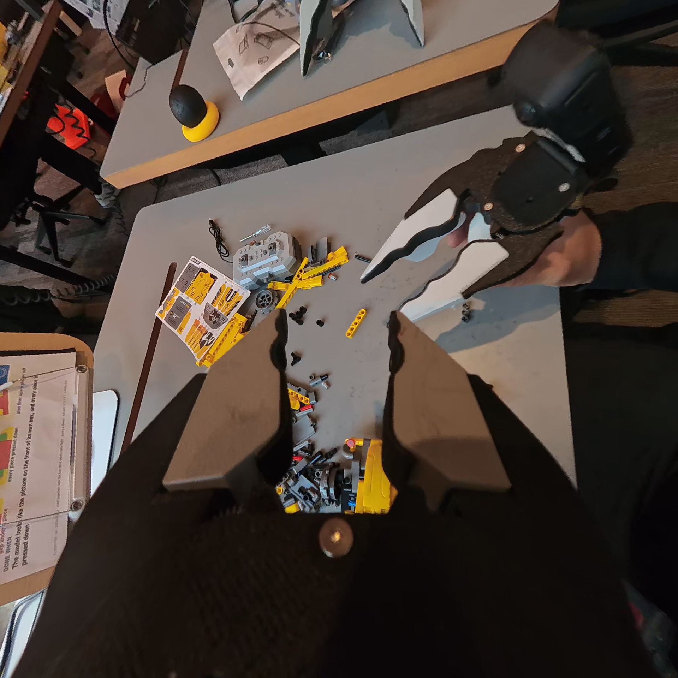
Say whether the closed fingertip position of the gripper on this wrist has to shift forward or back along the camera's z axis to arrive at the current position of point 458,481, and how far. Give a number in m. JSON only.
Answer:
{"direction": "back", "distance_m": 0.090}

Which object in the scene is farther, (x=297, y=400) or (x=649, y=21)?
(x=649, y=21)

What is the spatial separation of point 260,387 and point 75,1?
3567 millimetres

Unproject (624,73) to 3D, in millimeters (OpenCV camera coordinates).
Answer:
(965, -896, 961)

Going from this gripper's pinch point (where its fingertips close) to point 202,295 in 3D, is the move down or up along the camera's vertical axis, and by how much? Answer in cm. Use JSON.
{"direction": "up", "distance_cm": 6.0}

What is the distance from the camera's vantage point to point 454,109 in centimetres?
118.6

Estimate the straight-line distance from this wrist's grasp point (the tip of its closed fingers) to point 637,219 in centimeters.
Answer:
25.3

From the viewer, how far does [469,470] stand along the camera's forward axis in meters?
0.064

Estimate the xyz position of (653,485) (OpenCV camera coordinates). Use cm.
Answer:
(32.5, 15.2, 29.4)

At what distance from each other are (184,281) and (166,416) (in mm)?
506

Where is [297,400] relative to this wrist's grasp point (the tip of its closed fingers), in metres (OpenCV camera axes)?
(-0.051, 0.092, 0.200)

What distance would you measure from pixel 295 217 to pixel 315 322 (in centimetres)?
18.3

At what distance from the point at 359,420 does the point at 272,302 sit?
0.204m

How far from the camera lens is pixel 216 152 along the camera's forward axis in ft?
1.546

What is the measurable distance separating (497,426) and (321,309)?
0.325m

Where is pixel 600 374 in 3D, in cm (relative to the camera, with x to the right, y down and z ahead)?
(30.6, 4.1, 33.3)

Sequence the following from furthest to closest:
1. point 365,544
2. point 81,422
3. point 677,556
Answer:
point 81,422
point 677,556
point 365,544

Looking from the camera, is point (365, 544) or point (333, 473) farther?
point (333, 473)

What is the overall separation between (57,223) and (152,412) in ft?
9.514

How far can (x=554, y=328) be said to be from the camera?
27.8 centimetres

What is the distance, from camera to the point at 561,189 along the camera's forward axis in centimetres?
18.4

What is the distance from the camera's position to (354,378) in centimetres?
34.4

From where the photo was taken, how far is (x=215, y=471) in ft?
0.210

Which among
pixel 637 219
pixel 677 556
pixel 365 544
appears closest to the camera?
pixel 365 544

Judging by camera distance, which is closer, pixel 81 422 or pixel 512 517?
pixel 512 517

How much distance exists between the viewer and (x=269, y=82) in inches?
16.80

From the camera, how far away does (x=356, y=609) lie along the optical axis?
0.042 metres
